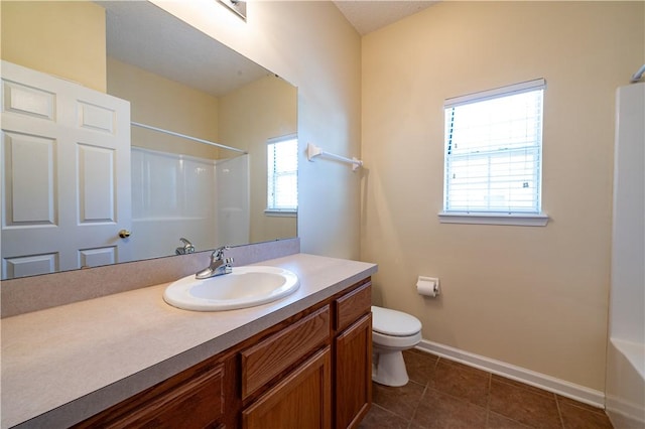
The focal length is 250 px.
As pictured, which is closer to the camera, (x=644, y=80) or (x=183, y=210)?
(x=183, y=210)

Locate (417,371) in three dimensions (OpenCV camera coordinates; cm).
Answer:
(69, 113, 183)

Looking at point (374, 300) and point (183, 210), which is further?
point (374, 300)

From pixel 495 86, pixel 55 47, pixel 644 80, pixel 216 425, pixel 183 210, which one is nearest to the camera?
pixel 216 425

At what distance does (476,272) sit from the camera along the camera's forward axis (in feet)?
6.12

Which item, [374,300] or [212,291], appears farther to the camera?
[374,300]

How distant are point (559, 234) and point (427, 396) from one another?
1.31 meters

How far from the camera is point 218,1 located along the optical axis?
1225 mm

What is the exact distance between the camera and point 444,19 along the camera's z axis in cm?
194

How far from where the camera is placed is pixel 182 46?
1.13 metres

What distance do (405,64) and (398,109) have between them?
36 cm

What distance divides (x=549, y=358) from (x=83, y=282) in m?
2.49

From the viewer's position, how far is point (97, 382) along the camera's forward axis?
1.47 feet

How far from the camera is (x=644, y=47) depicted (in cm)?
138

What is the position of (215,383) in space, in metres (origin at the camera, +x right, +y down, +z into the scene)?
(-0.27, 0.42, 0.63)

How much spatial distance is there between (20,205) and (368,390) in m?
1.58

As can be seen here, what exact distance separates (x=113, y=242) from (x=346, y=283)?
2.95 feet

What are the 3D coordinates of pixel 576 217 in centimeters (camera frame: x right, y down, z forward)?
(155, 2, 155)

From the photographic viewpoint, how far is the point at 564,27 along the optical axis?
156 centimetres

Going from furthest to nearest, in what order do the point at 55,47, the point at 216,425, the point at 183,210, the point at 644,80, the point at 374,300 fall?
the point at 374,300
the point at 644,80
the point at 183,210
the point at 55,47
the point at 216,425

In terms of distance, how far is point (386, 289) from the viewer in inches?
89.0

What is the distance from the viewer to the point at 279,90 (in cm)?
157

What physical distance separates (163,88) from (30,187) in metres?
0.59
